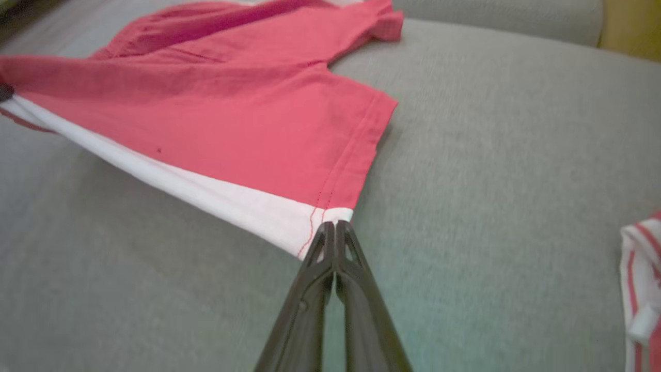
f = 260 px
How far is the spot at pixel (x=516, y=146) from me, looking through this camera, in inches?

About 8.1 in.

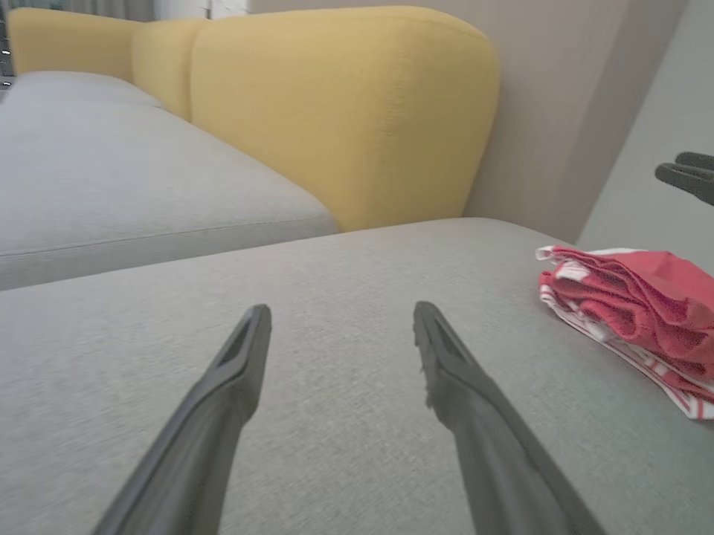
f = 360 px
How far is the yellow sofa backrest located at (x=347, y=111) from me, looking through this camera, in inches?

About 26.1 in.

